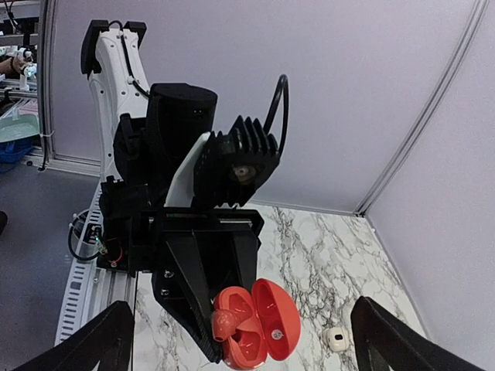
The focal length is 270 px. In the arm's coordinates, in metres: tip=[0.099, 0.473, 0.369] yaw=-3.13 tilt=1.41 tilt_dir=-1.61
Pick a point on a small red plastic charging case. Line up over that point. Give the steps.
Small red plastic charging case: pixel (257, 325)
Going straight down, the gripper lands at: (212, 355)
Gap right in the image ≈ 0.020 m
Gap up in the image ≈ 0.016 m
Image right, in the arm's axes = (cos(yaw), sin(yaw)) = (cos(-3.13), sin(-3.13)) = (-1.000, -0.012)
Image up, in the arm's axes = (-sin(yaw), cos(yaw)) = (0.012, -1.000)
Move = gap right × image right + gap up × image up = 0.020 × (-1.000, -0.012) + 0.016 × (0.012, -1.000) = (-0.020, -0.016) m
New position = tip + move = (0.099, 0.473) + (-0.020, -0.016) = (0.079, 0.457) m
Length of the move = √((-0.020)² + (-0.016)²) = 0.026 m
Lined up before the move (within 0.02 m)? 0.026 ≥ 0.02, so no
